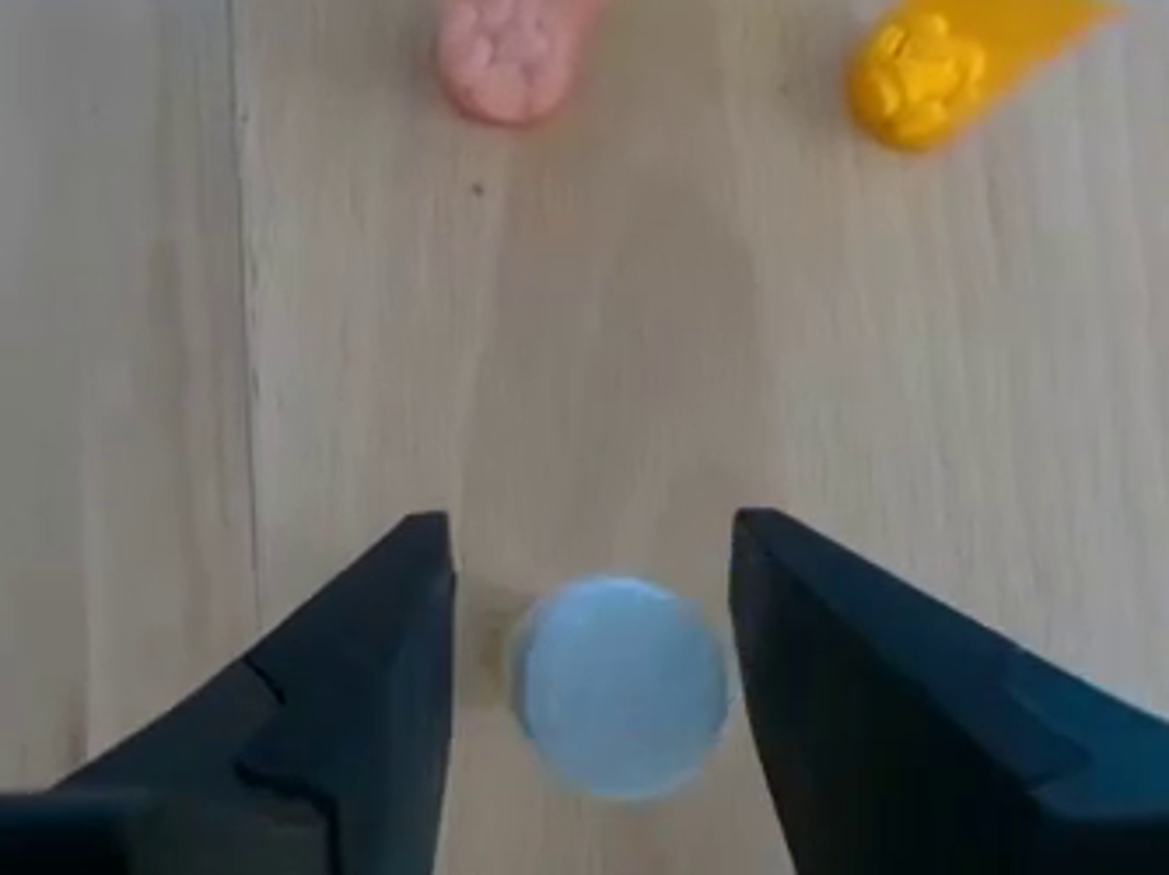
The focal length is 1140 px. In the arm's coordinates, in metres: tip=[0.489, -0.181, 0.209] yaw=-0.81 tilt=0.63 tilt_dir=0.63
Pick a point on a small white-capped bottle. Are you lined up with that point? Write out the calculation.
Small white-capped bottle: pixel (624, 684)
Spot straight below the gripper: (532, 595)
Offset right in the image ≈ 0.000 m
Offset up in the image ≈ -0.012 m
Image right, in the arm's axes = (cos(yaw), sin(yaw)) = (cos(-0.81), sin(-0.81)) = (0.689, -0.724)
Image up, in the arm's axes = (-sin(yaw), cos(yaw)) = (0.724, 0.689)
Move = offset right * image right + offset up * image up = 0.000 * (0.689, -0.724) + (-0.012) * (0.724, 0.689) = (-0.009, -0.008) m
New position = tip + move = (0.489, -0.181) + (-0.009, -0.008) = (0.480, -0.189) m
Length of the move = sqrt((-0.009)^2 + (-0.008)^2) = 0.012 m
Lined up (within 0.02 m)? 0.012 < 0.02, so yes
